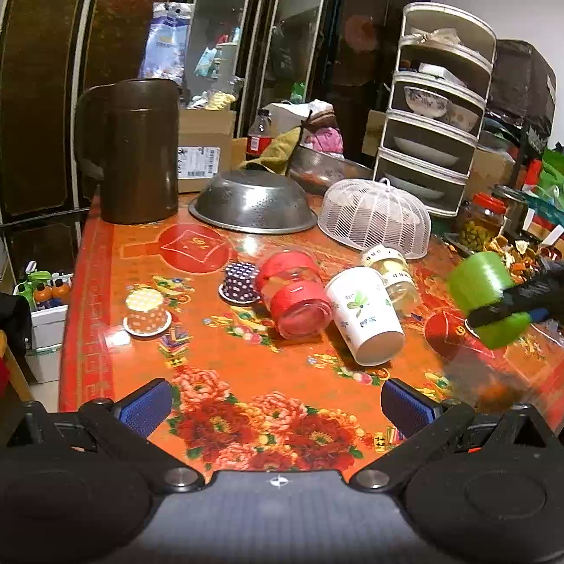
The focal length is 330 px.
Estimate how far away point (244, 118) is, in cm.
108.0
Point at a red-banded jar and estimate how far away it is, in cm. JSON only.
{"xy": [295, 293], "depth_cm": 28.8}
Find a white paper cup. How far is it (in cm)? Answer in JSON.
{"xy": [364, 313], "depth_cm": 28.0}
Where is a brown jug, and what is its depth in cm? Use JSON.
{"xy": [141, 150], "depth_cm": 45.5}
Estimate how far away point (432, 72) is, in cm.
48.0
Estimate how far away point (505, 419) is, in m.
0.076
